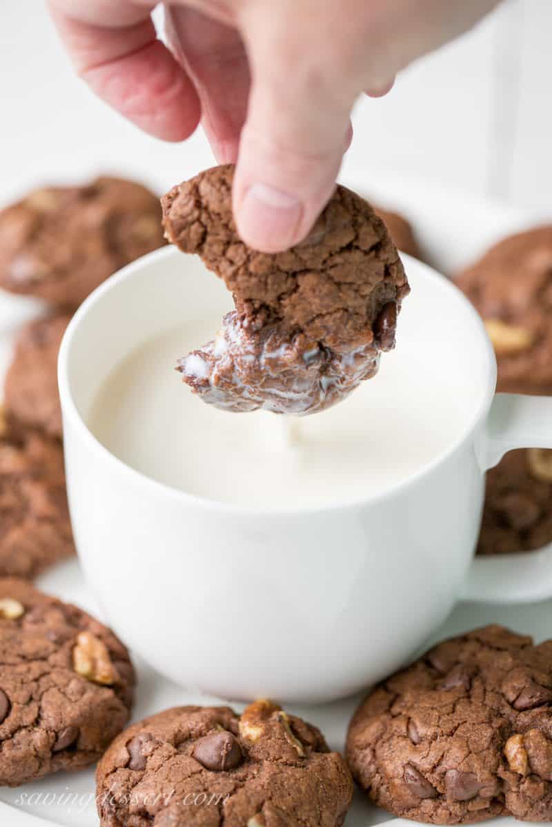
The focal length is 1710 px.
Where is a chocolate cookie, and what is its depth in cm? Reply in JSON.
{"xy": [289, 302], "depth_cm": 32.6}
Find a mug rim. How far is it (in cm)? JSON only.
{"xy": [256, 510], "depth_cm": 33.0}
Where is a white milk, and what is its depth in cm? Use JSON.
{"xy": [277, 442], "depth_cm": 36.8}
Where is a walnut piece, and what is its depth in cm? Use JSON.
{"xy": [94, 660], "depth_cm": 37.3}
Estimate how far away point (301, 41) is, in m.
0.289
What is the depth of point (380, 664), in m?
0.367
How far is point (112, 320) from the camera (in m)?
0.388
